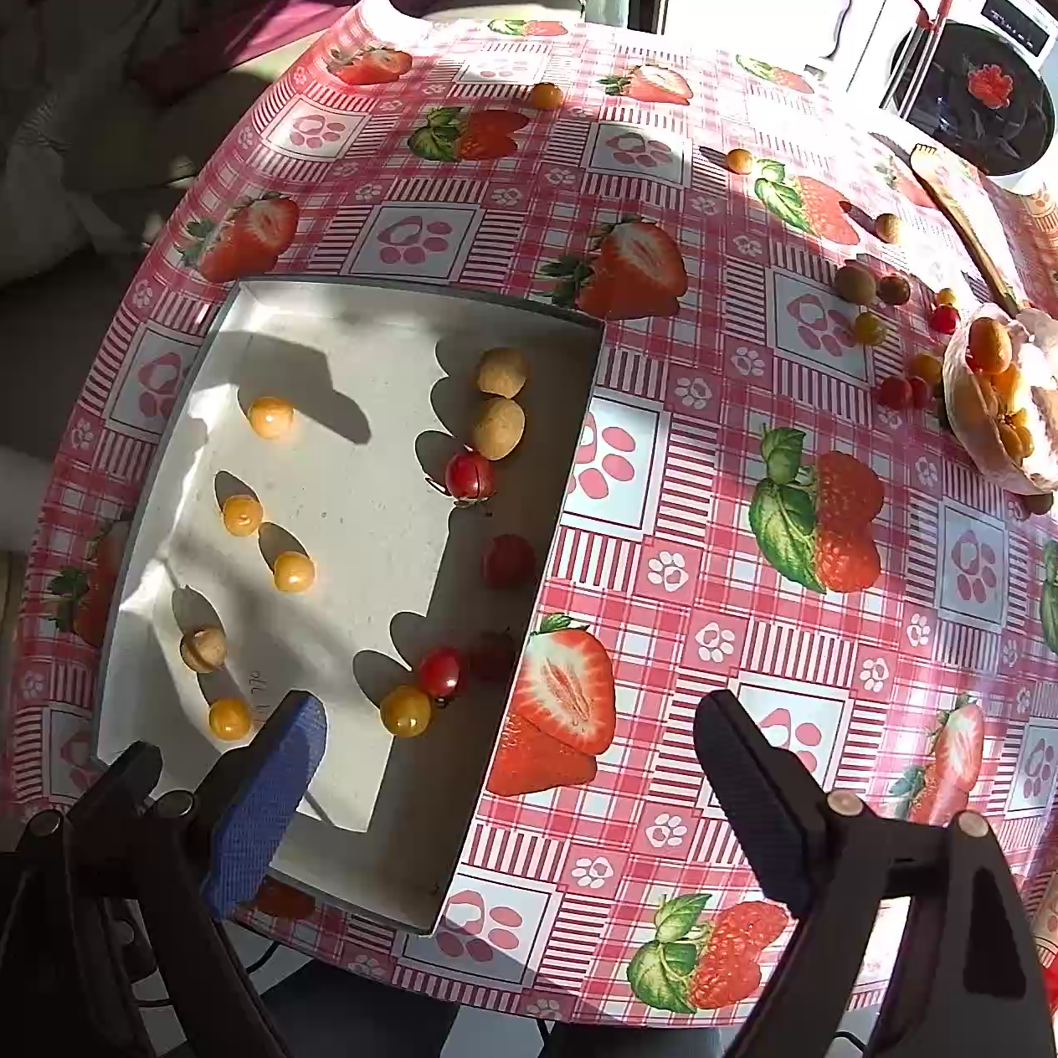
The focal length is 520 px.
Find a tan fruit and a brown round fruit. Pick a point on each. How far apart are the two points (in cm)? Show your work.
Tan fruit: at (500, 427), depth ≈ 22.3 cm
Brown round fruit: at (207, 646), depth ≈ 22.1 cm
Offset in the image plane ≈ 17.7 cm
Depth offset = 22.3 - 22.1 = 0.2 cm
Total distance = √(offset in the image plane² + depth offset²) = √(17.7² + 0.2²) = 17.7 cm
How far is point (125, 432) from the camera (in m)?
0.25
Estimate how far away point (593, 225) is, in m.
0.27
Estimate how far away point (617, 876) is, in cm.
21.7
